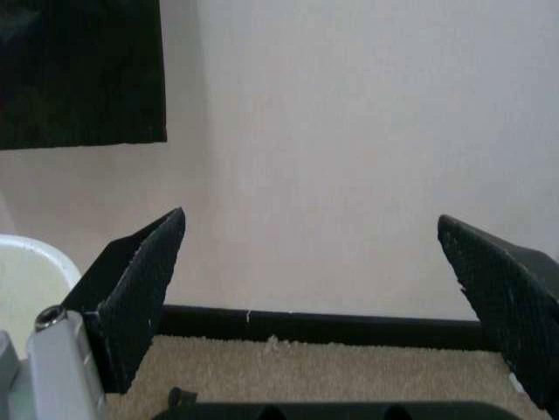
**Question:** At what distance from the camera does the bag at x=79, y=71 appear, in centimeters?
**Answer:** About 26.4 centimeters

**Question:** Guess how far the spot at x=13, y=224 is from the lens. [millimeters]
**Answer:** About 460 millimeters

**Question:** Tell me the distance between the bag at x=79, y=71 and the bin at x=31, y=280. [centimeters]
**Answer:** About 15.7 centimeters

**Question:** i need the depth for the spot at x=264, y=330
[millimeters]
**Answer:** About 522 millimeters

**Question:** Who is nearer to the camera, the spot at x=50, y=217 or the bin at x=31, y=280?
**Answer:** The bin at x=31, y=280

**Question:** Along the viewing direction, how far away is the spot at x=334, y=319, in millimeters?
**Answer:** About 521 millimeters

